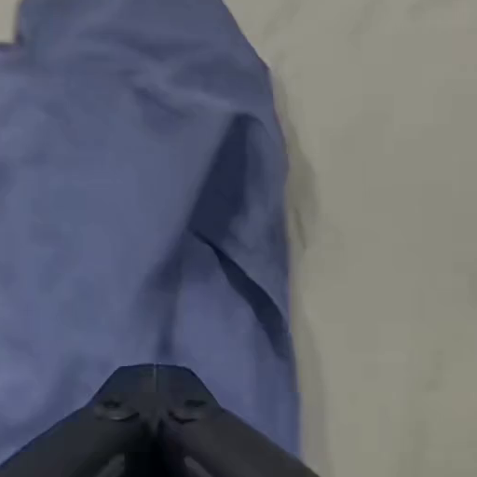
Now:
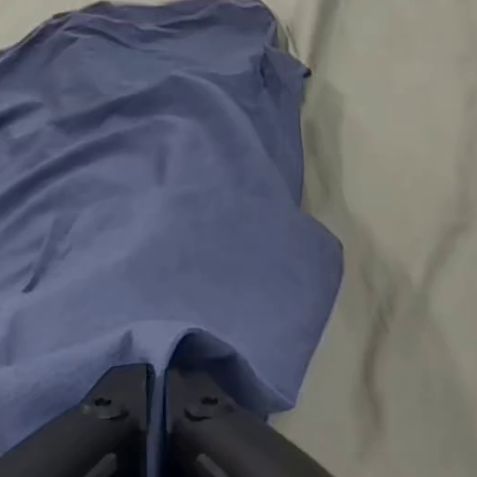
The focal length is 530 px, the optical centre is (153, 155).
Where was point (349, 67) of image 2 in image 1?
out of view
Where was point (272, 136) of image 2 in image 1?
out of view
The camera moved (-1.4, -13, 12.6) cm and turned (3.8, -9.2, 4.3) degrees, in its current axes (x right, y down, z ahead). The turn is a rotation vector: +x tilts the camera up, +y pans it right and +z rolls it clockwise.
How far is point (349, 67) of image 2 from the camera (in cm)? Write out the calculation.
Same point in image 1: out of view, so can't triangulate
Estimated depth: about 38.8 cm
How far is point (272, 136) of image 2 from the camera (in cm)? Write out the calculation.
Same point in image 1: out of view, so can't triangulate
Estimated depth: about 33.5 cm
